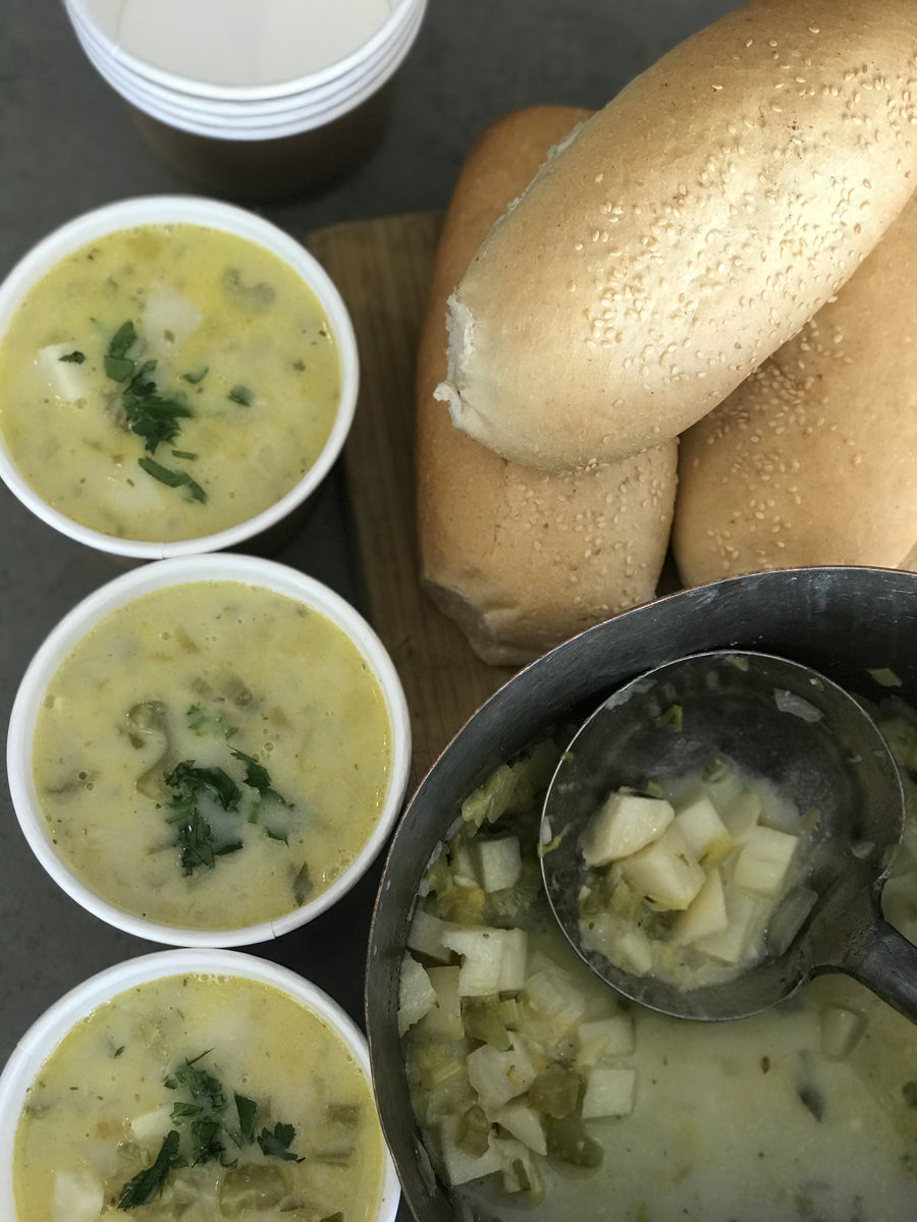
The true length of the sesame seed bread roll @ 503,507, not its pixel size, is 151 mm.
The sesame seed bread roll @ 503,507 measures 76 mm across.
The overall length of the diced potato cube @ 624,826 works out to 29 mm.
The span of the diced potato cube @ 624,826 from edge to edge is 18 mm.
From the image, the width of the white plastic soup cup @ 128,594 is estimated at 112 mm.
